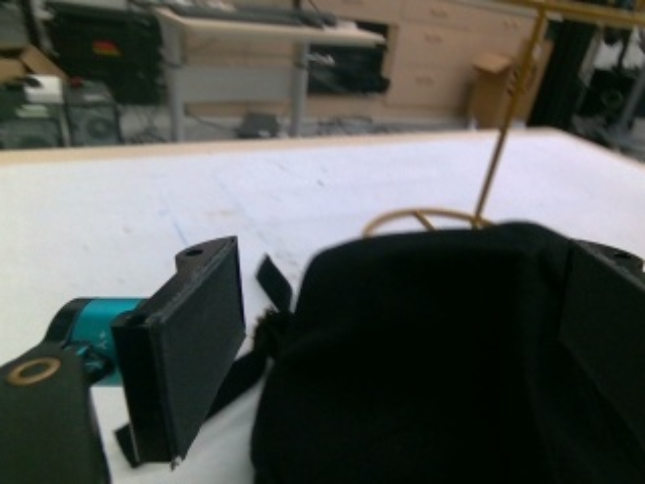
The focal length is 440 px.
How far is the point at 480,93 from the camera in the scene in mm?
3112

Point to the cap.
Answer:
(436, 353)

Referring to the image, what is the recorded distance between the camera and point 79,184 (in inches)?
14.82

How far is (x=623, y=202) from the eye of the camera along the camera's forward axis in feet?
1.592

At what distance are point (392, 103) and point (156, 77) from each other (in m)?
1.553

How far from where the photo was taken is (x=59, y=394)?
58 mm

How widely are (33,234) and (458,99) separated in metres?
3.449

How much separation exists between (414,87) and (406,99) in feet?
0.333

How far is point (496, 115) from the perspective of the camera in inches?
119.33

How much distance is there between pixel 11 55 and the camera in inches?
84.91

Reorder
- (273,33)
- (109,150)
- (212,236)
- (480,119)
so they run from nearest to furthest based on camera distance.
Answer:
(212,236) < (109,150) < (273,33) < (480,119)

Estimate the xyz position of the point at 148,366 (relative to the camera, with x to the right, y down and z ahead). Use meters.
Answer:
(-0.026, 0.019, 0.069)

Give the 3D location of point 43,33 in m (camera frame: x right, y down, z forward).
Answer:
(-1.496, -1.125, 2.477)

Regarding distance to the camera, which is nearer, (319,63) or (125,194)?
(125,194)

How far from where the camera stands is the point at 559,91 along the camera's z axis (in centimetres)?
182.2

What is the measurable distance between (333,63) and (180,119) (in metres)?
1.326

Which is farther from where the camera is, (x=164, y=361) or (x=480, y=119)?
(x=480, y=119)

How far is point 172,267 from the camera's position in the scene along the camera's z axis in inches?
11.51
